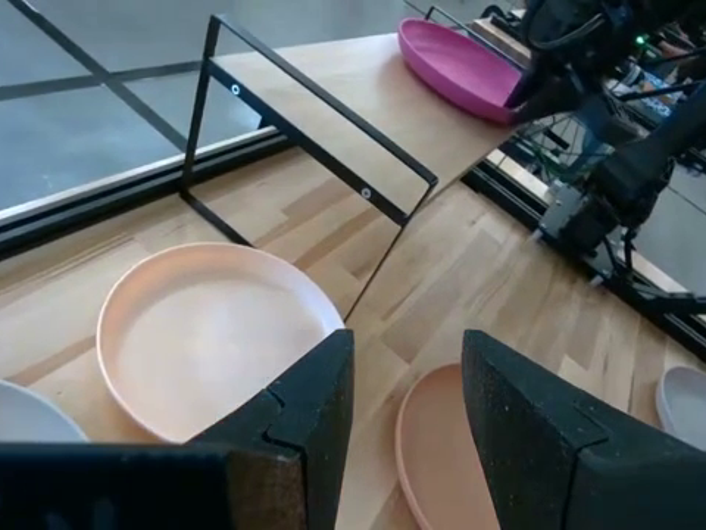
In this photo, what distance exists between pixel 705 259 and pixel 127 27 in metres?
3.73

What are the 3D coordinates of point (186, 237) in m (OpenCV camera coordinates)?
(-0.150, -0.024, 0.436)

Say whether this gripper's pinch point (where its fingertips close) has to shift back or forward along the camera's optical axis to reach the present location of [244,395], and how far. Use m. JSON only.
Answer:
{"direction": "forward", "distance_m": 0.246}

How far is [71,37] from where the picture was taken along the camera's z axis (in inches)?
82.54

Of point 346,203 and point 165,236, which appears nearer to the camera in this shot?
point 165,236

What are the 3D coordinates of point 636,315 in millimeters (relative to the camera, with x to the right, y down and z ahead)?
(411, 74, 671)

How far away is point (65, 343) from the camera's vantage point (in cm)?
32.9

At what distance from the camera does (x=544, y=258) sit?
0.68 meters

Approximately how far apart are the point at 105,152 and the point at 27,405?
1.67m

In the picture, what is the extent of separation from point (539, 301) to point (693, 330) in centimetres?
27.8

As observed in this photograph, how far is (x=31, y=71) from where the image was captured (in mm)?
1848

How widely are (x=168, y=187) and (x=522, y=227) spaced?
1.642 feet

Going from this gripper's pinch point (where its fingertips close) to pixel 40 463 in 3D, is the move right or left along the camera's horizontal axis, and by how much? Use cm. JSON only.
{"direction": "left", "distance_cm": 3.7}

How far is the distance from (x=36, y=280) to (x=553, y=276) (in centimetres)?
59.4

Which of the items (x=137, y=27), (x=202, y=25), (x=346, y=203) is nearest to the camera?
(x=346, y=203)

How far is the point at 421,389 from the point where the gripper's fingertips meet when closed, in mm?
315

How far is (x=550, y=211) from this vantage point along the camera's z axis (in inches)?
28.57

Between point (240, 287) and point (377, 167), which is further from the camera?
point (240, 287)

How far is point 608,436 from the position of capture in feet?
0.20

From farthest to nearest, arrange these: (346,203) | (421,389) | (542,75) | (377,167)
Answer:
(346,203) > (542,75) > (421,389) > (377,167)

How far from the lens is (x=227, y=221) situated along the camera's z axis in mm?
469

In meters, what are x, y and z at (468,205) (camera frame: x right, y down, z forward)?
(0.169, -0.087, 0.690)

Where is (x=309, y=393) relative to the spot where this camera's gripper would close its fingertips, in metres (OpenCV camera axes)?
(-0.021, 0.000, -0.036)

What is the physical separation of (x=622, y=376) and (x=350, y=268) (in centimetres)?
35.9

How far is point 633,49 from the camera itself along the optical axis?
408 mm

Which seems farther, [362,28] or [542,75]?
[362,28]

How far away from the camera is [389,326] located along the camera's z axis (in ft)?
1.51
